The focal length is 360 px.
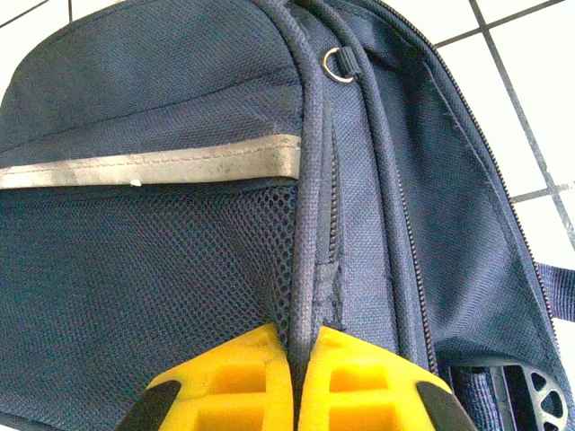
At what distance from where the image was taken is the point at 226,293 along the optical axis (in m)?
0.096

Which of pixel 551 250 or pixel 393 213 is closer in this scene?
pixel 393 213

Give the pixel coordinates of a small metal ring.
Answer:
(339, 65)

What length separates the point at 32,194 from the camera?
14.1 cm

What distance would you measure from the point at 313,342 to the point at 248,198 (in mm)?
37

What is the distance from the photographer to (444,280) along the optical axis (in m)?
0.137

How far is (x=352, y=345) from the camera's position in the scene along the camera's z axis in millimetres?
80

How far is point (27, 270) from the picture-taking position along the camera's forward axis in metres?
0.140

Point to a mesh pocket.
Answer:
(135,269)

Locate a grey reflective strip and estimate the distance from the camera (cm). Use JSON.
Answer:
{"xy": [153, 165], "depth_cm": 10.3}

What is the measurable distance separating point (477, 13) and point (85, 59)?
20.8 centimetres

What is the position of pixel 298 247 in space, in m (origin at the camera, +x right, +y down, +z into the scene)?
(0.003, 0.006, 0.077)

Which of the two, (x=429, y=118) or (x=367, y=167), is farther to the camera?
(x=429, y=118)

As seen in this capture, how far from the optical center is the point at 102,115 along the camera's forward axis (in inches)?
4.84

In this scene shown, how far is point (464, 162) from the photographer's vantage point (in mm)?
135

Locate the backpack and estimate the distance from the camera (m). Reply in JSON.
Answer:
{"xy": [162, 81], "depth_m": 0.107}

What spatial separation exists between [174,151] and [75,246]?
6.2 centimetres

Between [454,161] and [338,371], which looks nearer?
[338,371]

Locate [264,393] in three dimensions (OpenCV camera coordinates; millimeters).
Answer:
(-4, 30, 61)

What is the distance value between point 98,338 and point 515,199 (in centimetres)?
19.7

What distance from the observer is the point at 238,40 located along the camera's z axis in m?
0.091
